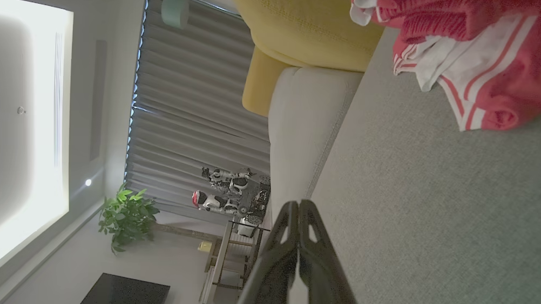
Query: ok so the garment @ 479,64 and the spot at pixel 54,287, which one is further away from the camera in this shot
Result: the spot at pixel 54,287
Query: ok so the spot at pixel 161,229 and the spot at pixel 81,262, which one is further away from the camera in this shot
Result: the spot at pixel 161,229
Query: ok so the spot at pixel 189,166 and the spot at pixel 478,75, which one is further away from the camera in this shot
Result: the spot at pixel 189,166
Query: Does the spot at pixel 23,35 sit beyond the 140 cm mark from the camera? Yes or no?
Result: yes
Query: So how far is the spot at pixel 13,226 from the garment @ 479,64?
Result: 387 cm
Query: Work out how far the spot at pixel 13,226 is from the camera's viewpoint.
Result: 276 cm
